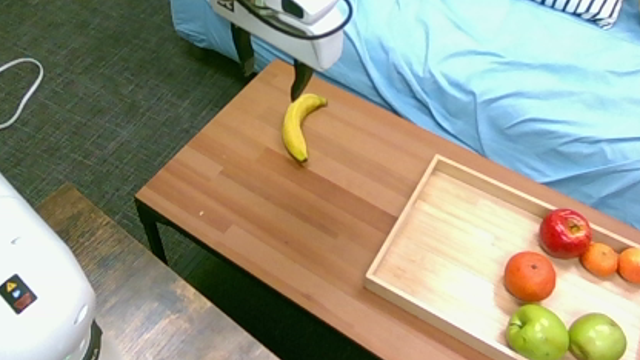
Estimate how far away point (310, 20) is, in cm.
72.6
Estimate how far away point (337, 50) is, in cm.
76.8
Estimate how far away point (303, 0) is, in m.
0.709
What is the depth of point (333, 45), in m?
0.755
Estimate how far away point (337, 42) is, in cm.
76.0
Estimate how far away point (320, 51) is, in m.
0.753
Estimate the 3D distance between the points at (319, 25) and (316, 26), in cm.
0.4
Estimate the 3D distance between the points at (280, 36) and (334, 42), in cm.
7.7
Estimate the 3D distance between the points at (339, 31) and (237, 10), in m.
0.151
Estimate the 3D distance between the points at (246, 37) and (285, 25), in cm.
10.1
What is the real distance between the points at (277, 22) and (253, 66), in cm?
14.0
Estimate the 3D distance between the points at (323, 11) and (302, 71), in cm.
12.2
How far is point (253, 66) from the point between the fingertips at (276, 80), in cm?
4.2
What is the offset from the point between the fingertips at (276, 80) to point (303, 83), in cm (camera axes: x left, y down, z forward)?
-3.7, 0.6, -4.3
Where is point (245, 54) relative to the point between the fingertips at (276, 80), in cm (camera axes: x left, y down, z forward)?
4.4, -3.7, -0.7
